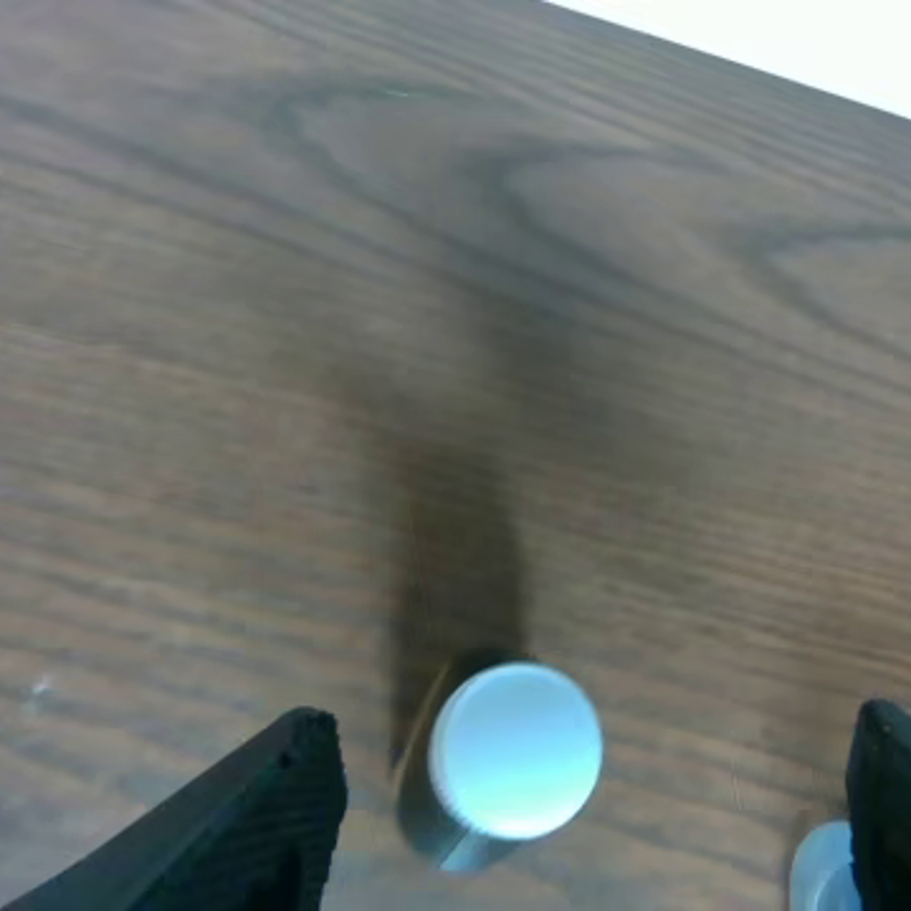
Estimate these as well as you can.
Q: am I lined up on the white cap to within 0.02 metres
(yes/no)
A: no
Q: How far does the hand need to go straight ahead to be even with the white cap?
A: Roughly 0.037 metres.
